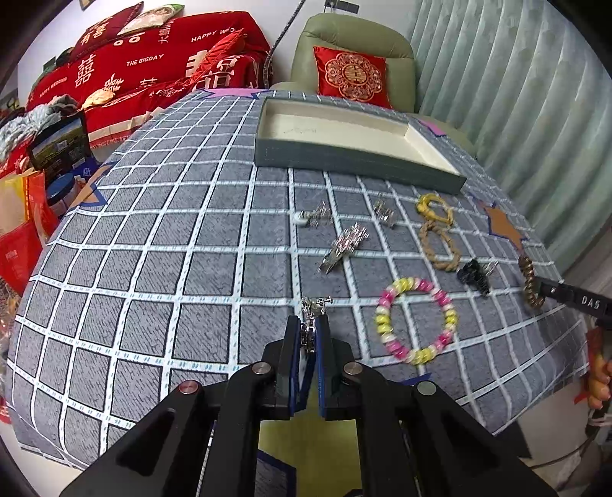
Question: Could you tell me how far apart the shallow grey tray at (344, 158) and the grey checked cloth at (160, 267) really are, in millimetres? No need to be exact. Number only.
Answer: 210

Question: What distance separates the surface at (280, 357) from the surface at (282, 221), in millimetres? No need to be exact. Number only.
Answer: 131

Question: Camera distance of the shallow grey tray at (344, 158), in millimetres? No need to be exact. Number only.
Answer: 241

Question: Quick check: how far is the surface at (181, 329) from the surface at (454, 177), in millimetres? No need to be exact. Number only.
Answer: 350

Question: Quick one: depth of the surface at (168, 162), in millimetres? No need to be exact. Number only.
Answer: 228

